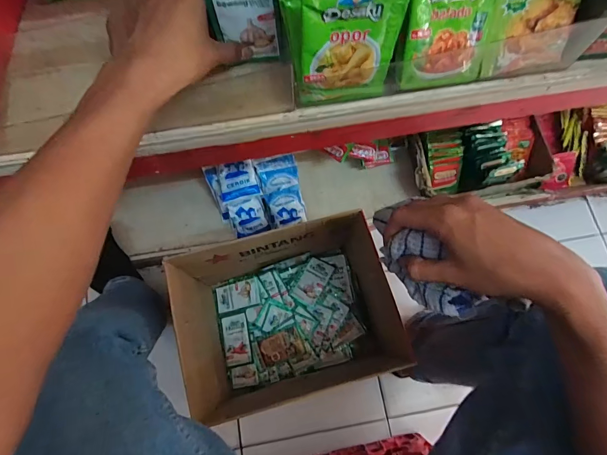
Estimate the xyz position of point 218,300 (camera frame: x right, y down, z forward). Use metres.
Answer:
(-0.187, 0.160, 0.795)

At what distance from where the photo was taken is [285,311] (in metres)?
0.754

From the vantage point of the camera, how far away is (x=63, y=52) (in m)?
0.393

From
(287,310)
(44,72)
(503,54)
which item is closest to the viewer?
(503,54)

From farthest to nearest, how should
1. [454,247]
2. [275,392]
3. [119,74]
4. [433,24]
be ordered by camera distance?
[275,392] > [433,24] > [454,247] > [119,74]

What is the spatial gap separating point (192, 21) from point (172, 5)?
0.018 meters

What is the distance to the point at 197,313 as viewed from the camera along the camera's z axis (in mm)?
615

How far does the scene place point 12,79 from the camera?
393 mm

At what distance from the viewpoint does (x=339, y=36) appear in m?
0.308

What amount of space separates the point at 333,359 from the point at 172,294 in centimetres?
35.9

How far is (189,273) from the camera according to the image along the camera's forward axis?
61.3cm

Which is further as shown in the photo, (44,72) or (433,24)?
(44,72)

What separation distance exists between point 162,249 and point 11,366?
61.7 centimetres

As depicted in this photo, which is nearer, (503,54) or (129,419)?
(129,419)

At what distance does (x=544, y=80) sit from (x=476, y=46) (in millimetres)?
89

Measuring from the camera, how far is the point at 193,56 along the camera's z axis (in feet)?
0.960

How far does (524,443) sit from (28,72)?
62.0 cm

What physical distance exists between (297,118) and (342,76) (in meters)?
0.062

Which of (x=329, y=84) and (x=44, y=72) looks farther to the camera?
(x=44, y=72)

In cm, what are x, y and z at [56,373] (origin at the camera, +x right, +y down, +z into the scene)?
(-20.8, 12.3, 30.7)

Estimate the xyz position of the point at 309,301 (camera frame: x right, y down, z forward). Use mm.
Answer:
(12, 157, 753)

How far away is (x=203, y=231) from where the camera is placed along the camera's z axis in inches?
31.90

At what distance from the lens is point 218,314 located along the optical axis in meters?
0.784
